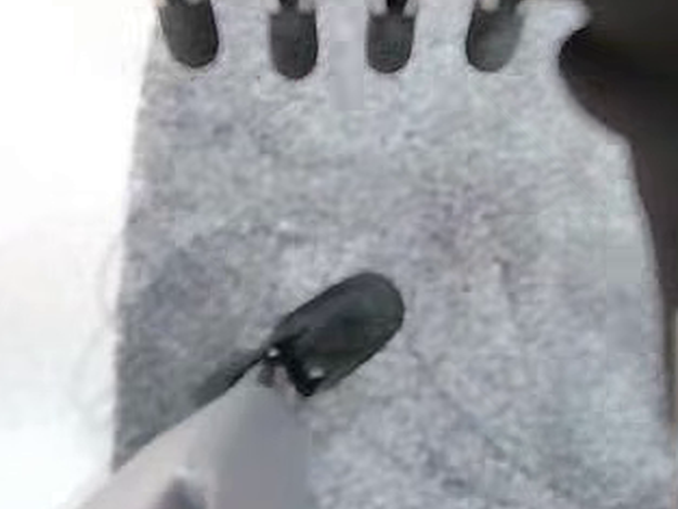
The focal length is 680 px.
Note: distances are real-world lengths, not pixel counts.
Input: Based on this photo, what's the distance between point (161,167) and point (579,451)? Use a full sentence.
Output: The straight-line distance between point (161,167) and point (579,451) is 45.0 cm.
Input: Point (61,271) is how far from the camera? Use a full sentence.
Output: The estimated depth of point (61,271) from the camera is 61.5 cm.
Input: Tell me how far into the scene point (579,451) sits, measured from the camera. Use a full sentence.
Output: From where the picture was taken, point (579,451) is about 60.1 cm away.
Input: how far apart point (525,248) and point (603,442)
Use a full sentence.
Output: The vector from point (525,248) to point (603,442) has a length of 18.2 cm.
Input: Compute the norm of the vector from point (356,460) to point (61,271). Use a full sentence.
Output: The actual distance between point (356,460) and point (61,271) is close to 31.2 cm.
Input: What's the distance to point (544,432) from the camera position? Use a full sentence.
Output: In camera coordinates, point (544,432) has a depth of 60.1 cm.
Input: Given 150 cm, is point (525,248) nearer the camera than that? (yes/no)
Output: yes
